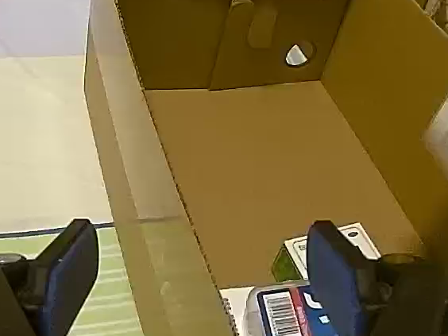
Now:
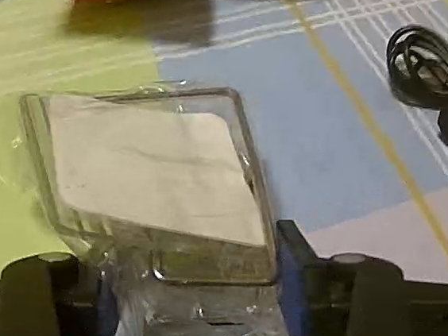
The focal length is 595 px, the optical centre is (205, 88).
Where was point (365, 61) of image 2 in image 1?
out of view
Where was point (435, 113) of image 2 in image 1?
out of view
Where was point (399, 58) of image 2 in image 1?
out of view
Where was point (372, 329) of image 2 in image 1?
on the gripper
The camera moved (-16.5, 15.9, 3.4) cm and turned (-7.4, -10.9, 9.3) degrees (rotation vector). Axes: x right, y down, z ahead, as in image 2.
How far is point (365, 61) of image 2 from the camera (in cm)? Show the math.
Match in image 1: out of view, so can't triangulate
Depth by eye ≈ 24.7 cm
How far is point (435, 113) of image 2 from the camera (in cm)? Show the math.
Match in image 1: out of view, so can't triangulate
Depth by eye ≈ 22.3 cm
